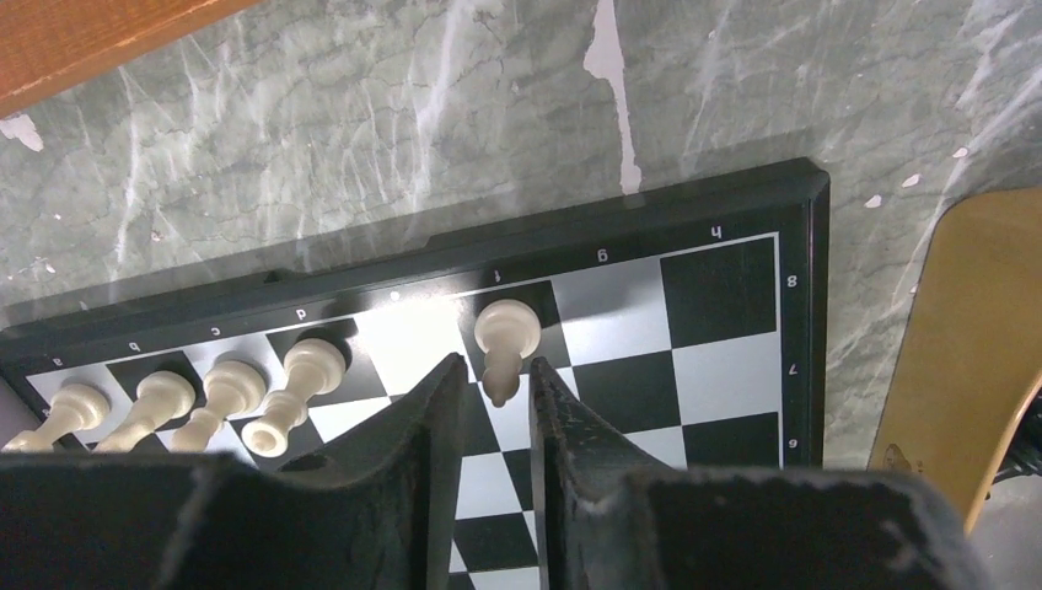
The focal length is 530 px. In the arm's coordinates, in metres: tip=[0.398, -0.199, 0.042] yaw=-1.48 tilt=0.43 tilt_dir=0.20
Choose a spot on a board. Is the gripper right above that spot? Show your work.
Board: at (667, 277)
Spot straight below the gripper: (497, 360)
Offset right in the picture ≈ 0.048 m
Offset up in the picture ≈ 0.020 m
Picture right, in the arm's axes = (cos(yaw), sin(yaw)) = (cos(-1.48), sin(-1.48)) = (0.091, -0.996)
Picture up, in the arm's axes = (-sin(yaw), cos(yaw)) = (0.996, 0.091)
Move = offset right × picture right + offset up × picture up = 0.048 × (0.091, -0.996) + 0.020 × (0.996, 0.091) = (0.024, -0.046) m
Target = tip + move = (0.398, -0.199) + (0.024, -0.046) = (0.422, -0.245) m
Distance to move = √(0.024² + (-0.046)²) = 0.052 m
Lined up (within 0.02 m)? 0.052 ≥ 0.02, so no
